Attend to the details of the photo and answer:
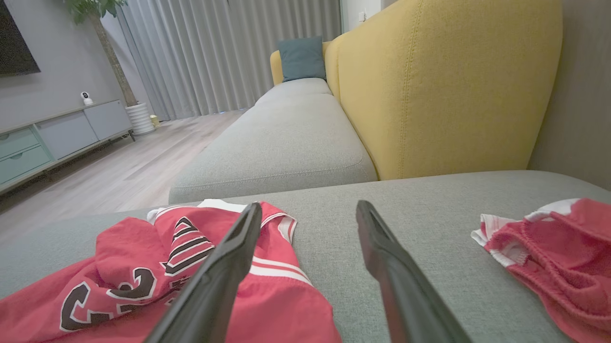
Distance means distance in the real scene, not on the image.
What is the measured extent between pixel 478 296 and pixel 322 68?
265.4 cm

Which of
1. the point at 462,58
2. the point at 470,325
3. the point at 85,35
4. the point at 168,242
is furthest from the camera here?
the point at 85,35

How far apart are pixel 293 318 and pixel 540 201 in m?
0.356

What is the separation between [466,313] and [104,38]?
12.925 ft

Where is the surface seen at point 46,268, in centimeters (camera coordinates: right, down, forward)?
(-37.0, 11.2, 31.7)

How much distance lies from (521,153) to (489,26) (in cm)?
26.5

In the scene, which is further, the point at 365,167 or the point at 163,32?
the point at 163,32

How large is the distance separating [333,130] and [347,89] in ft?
1.285

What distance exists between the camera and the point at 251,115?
1126 mm

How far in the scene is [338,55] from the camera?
1.340 metres

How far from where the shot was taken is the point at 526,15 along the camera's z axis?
0.361m

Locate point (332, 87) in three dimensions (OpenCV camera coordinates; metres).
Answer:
(0.209, -0.803, 1.817)

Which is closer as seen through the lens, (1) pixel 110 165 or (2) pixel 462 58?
(2) pixel 462 58

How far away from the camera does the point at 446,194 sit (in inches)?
13.29

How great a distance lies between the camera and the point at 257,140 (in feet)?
2.389

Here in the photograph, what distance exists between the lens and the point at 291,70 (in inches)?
97.21

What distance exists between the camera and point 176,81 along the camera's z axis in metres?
3.442

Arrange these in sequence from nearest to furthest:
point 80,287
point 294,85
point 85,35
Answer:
point 80,287 → point 294,85 → point 85,35

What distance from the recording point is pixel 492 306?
186mm

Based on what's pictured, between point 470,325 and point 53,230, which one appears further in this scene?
point 53,230

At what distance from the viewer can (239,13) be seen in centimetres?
304.1

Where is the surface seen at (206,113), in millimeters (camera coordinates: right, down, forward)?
(-1552, -1223, 3682)

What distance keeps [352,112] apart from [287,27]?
2948mm
